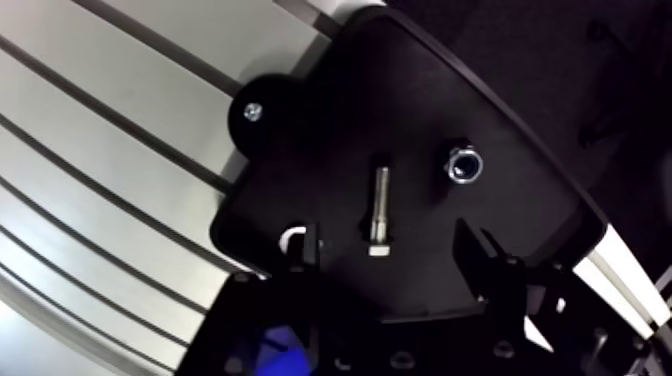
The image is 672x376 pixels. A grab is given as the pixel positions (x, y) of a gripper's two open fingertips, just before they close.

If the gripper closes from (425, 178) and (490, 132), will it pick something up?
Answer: Yes

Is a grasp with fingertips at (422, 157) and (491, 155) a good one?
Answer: Yes

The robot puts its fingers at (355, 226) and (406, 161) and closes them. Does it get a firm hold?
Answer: No

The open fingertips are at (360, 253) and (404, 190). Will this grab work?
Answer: No

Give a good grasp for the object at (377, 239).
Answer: [[350, 201], [410, 203]]

